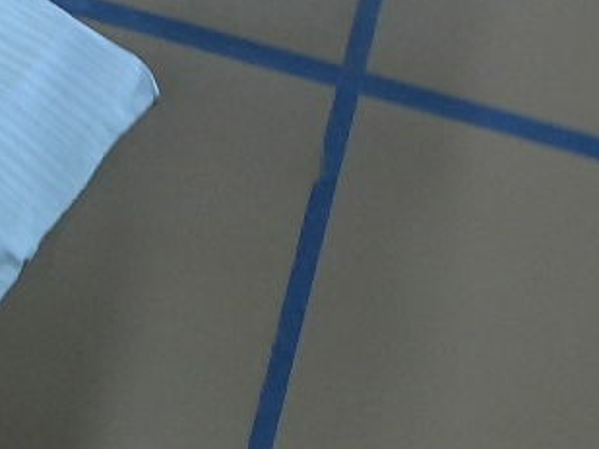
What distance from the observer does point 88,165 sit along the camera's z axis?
0.359 metres

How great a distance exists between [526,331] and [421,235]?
5.8 cm

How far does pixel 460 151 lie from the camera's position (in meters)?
0.389

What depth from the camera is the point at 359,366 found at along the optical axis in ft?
1.237

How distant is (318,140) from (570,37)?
0.393ft

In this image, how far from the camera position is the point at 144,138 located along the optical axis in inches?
14.44

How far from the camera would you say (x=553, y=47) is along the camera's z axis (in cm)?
39.8

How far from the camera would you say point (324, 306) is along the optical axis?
37.6 centimetres

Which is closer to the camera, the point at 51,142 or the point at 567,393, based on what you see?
the point at 51,142

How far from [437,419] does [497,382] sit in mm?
29

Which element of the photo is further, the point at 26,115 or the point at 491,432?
the point at 491,432

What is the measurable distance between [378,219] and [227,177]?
65 mm

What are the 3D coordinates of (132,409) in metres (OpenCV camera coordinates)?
(-0.067, 0.074, 0.360)

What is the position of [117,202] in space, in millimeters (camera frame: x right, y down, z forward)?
(-75, -9, 364)

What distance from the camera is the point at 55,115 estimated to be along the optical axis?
0.356 metres

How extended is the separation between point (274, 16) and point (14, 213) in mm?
137

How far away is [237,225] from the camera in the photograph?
371 millimetres

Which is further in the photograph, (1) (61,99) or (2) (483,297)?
(2) (483,297)

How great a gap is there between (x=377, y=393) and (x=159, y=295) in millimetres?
96

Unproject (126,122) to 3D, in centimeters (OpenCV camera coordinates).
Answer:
(-7.1, -4.2, 36.3)

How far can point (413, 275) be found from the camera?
1.255 feet
